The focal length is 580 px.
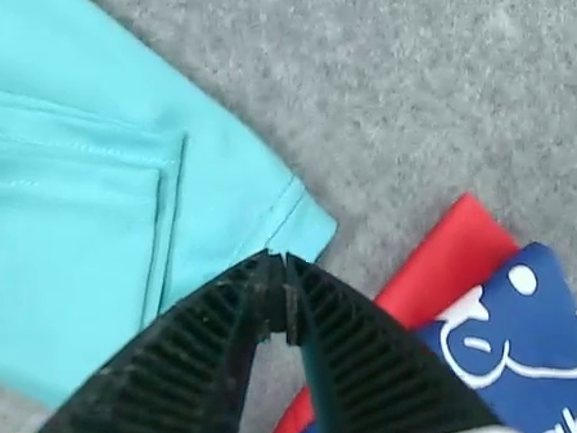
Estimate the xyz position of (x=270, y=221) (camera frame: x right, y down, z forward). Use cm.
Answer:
(-0.7, 0.2, 21.7)

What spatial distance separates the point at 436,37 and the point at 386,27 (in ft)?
0.073

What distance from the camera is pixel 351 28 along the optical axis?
22.7 cm

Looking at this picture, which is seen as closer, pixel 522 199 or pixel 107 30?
pixel 107 30

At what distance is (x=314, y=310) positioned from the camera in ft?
0.378

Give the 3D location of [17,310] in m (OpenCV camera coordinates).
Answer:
(-0.096, 0.033, 0.215)

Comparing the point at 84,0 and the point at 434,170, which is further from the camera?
the point at 434,170

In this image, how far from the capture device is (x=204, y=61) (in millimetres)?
217

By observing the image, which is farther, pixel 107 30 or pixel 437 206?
pixel 437 206

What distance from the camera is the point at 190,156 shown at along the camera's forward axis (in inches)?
8.45

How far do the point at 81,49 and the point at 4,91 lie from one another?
0.097ft

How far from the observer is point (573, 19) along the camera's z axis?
0.792ft

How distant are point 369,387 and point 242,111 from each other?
0.149 metres

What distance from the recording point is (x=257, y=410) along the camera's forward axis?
0.806 feet

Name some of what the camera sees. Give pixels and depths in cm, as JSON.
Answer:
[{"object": "folded blue shirt", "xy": [519, 407], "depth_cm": 22.8}]

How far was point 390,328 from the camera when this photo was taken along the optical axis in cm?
10.7

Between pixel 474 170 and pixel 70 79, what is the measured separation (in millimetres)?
164

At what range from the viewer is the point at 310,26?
22.3 centimetres
